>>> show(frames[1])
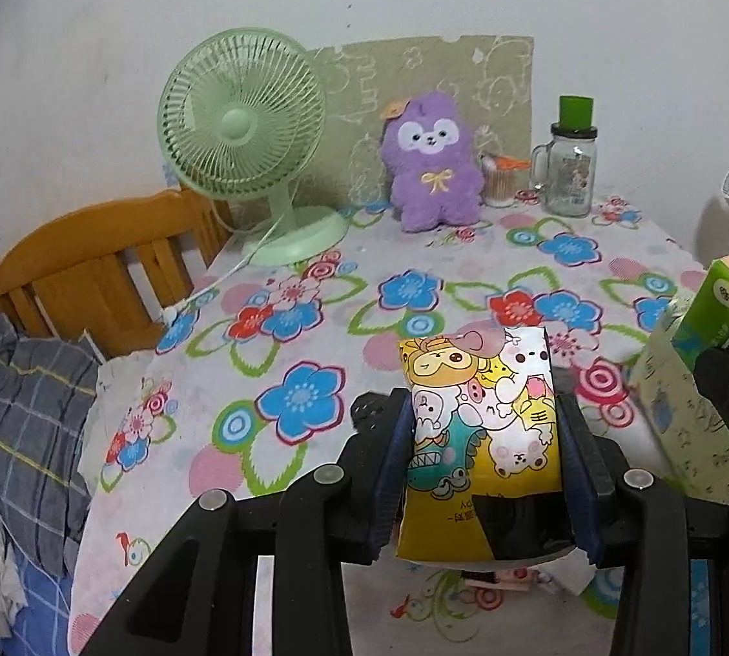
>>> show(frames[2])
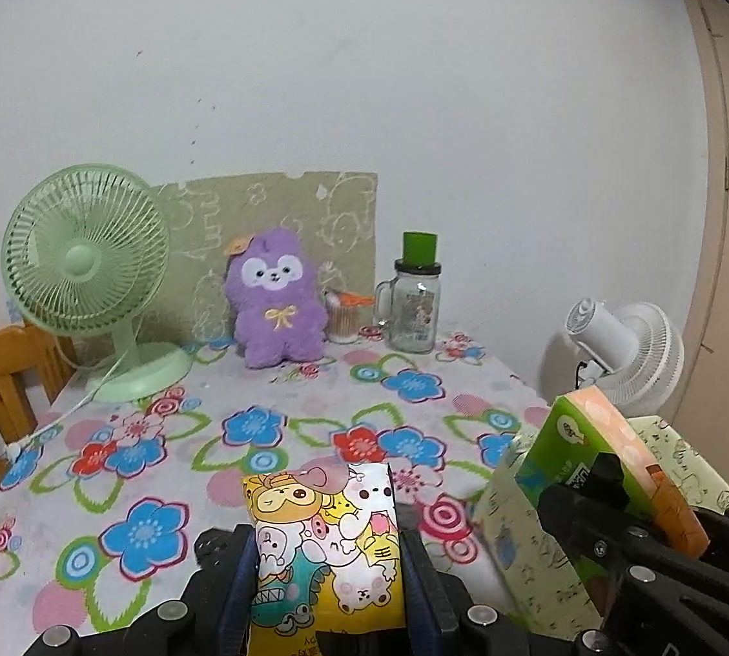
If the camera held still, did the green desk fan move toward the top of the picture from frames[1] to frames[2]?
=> No
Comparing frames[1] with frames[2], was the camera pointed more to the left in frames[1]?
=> Yes
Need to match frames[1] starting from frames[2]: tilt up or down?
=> Down
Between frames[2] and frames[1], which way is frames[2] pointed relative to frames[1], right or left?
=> Right
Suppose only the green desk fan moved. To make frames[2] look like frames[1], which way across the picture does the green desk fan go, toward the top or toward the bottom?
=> Toward the top
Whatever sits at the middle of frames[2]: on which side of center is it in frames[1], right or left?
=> Right
